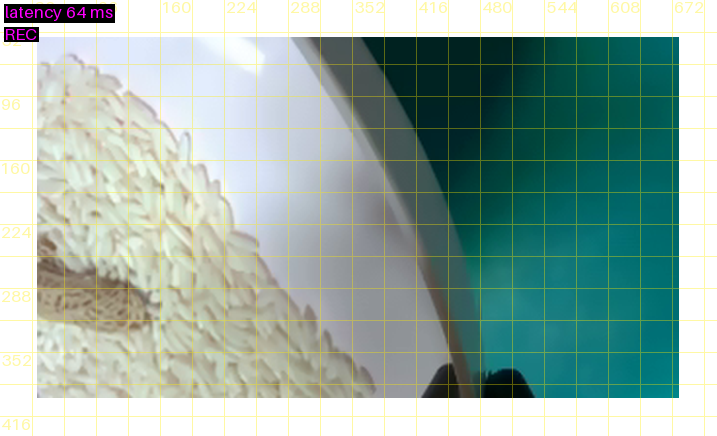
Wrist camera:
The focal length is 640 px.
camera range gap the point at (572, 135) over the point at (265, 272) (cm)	3.2
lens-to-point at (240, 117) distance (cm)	10.5
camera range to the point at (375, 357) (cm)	11.1
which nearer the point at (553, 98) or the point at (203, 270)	point at (203, 270)
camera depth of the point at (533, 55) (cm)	14.3
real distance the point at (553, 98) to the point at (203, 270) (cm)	8.6
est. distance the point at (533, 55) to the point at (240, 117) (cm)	7.4
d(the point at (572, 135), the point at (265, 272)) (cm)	8.0
